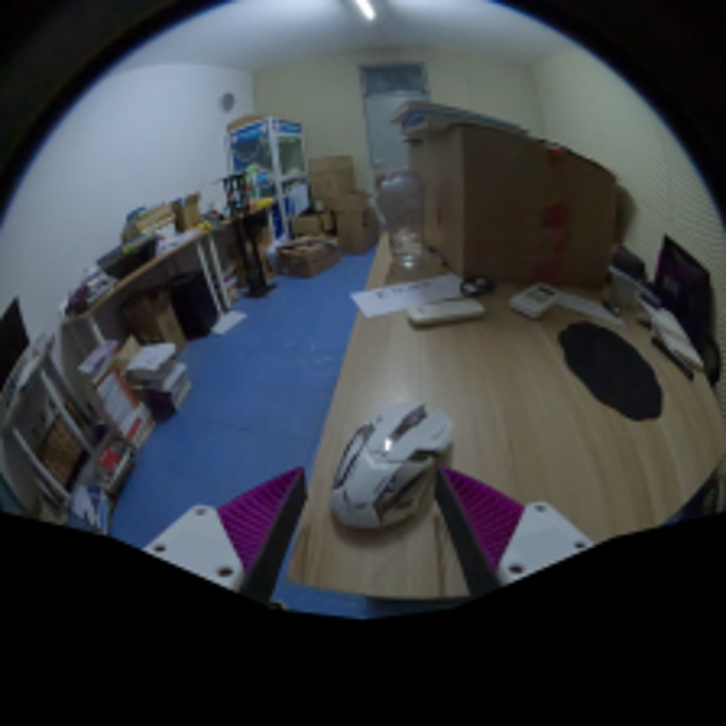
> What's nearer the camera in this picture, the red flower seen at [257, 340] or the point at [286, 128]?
Not in view.
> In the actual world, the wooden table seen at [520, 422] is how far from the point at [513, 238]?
37.4 cm.
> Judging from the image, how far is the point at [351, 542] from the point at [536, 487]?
15.9 cm.
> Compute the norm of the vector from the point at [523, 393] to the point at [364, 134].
384.0 cm.
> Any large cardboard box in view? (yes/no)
Yes.
